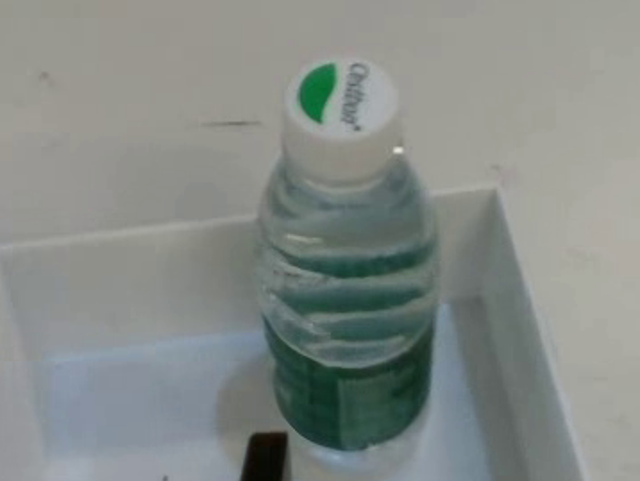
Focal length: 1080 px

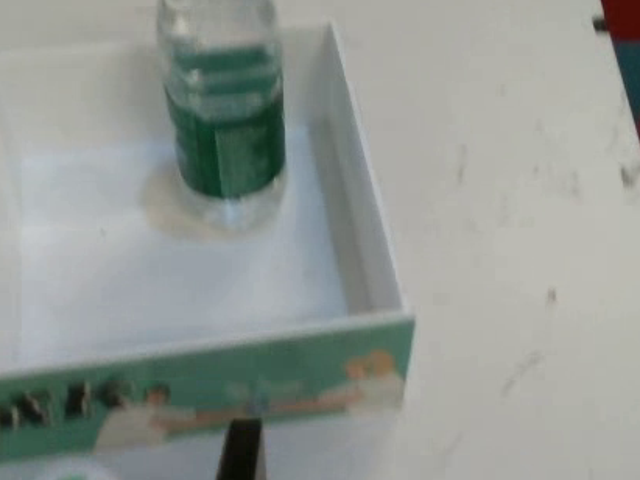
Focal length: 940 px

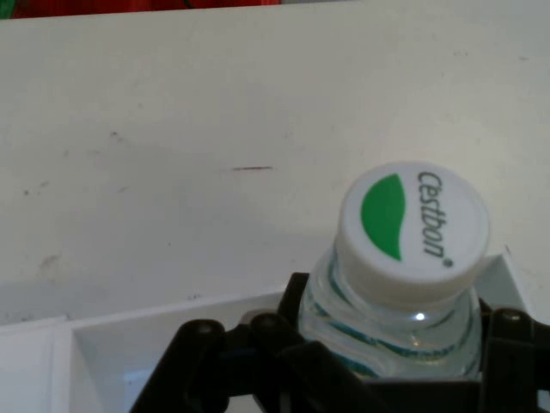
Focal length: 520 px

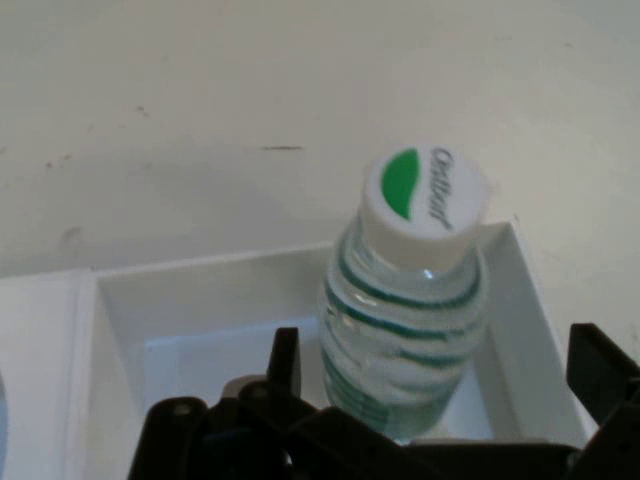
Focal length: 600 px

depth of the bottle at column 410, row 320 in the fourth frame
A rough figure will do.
185 millimeters

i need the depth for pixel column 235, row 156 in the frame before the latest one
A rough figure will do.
362 millimeters

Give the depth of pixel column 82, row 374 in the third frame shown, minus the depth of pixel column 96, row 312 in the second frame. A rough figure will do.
-280 millimeters

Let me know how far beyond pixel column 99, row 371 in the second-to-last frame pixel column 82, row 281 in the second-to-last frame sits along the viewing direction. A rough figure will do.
72 millimeters

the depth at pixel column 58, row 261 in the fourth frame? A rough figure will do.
366 millimeters

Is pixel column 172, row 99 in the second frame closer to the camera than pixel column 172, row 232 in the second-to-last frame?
no

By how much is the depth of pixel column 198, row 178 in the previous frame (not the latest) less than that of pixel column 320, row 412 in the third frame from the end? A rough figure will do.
112 millimeters

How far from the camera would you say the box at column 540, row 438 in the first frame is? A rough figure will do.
391 millimeters

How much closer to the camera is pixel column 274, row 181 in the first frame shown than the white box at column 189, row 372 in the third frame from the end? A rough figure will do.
102 millimeters

